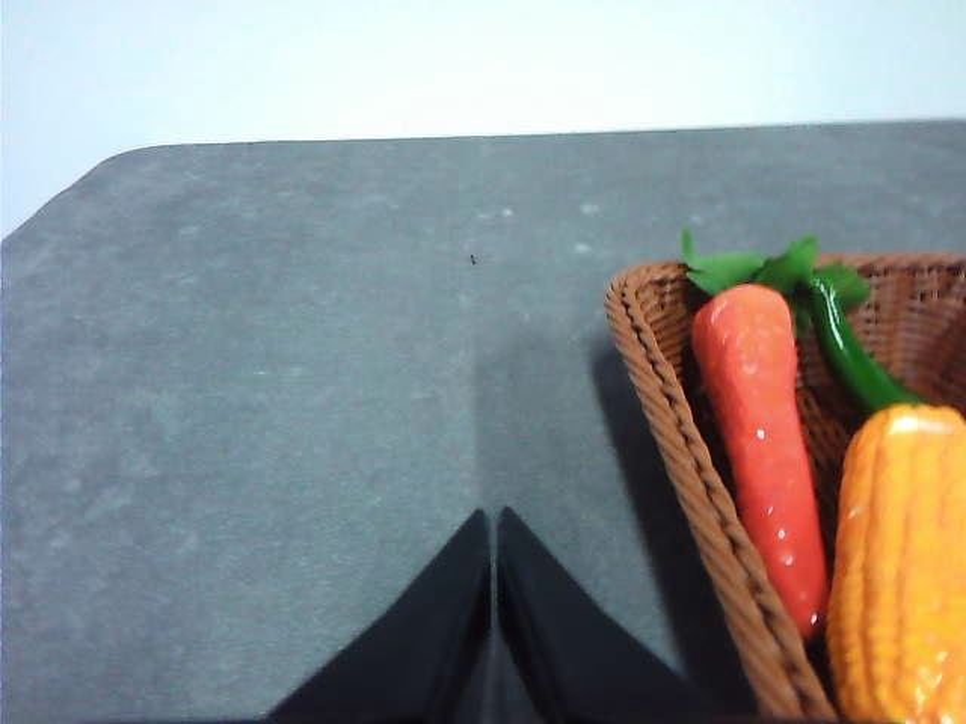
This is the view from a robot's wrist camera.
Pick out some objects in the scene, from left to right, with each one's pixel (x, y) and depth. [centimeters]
1. red carrot: [744, 349]; 27.1 cm
2. green chili pepper: [868, 383]; 28.8 cm
3. yellow corn cob: [897, 619]; 18.0 cm
4. brown wicker basket: [913, 319]; 33.4 cm

